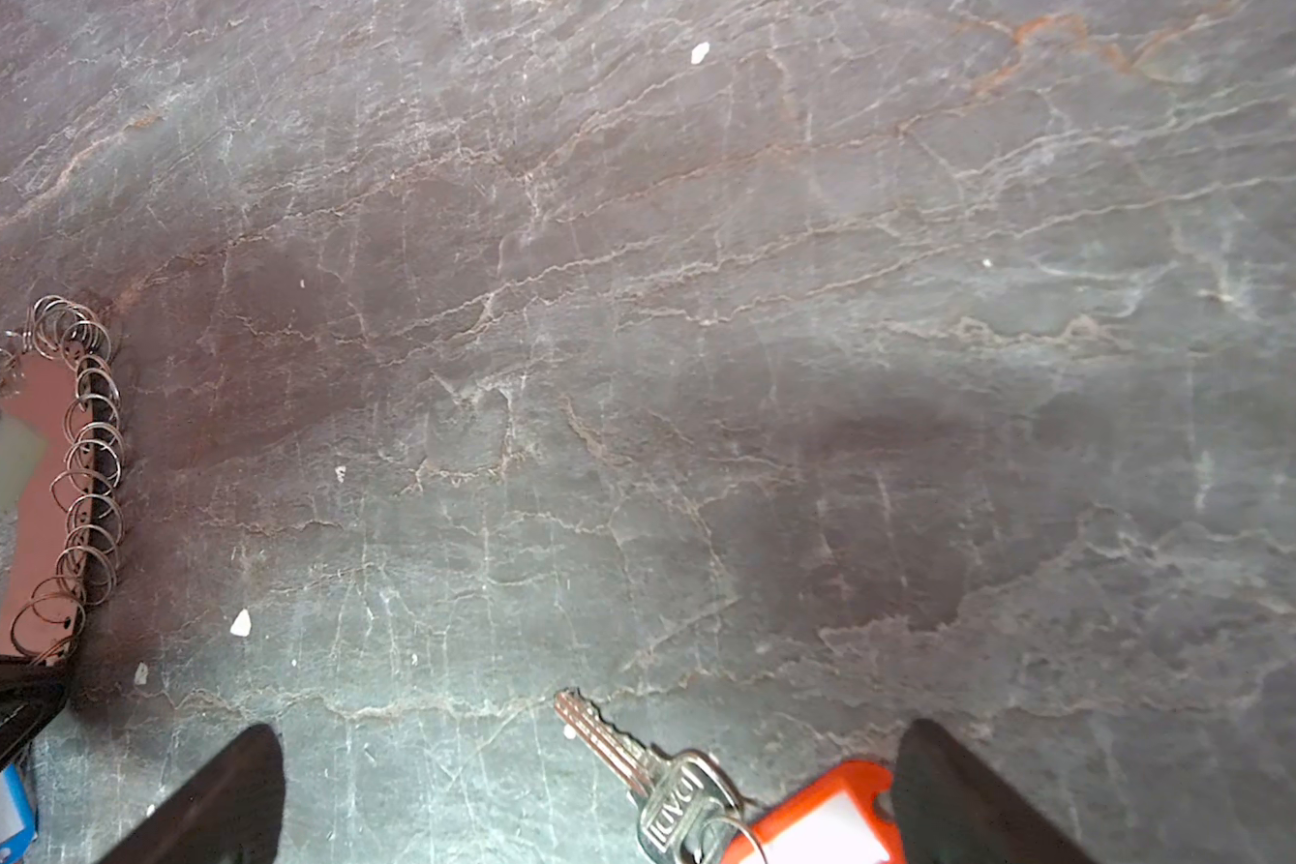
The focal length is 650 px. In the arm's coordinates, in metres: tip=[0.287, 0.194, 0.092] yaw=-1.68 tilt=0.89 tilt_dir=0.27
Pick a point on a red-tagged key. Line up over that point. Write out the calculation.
Red-tagged key: pixel (827, 859)
Spot straight below the gripper: (707, 707)
Gap right in the picture ≈ 0.025 m
Gap up in the picture ≈ -0.028 m
Picture right, in the arm's axes = (cos(yaw), sin(yaw)) = (cos(-1.68), sin(-1.68)) = (-0.109, -0.994)
Picture up, in the arm's axes = (-sin(yaw), cos(yaw)) = (0.994, -0.109)
Move = gap right * picture right + gap up * picture up = 0.025 * (-0.109, -0.994) + (-0.028) * (0.994, -0.109) = (-0.031, -0.022) m
New position = tip + move = (0.287, 0.194) + (-0.031, -0.022) = (0.256, 0.172) m
Length of the move = sqrt((-0.031)^2 + (-0.022)^2) = 0.038 m
Already lined up (within 0.02 m)? 0.038 >= 0.02, so no
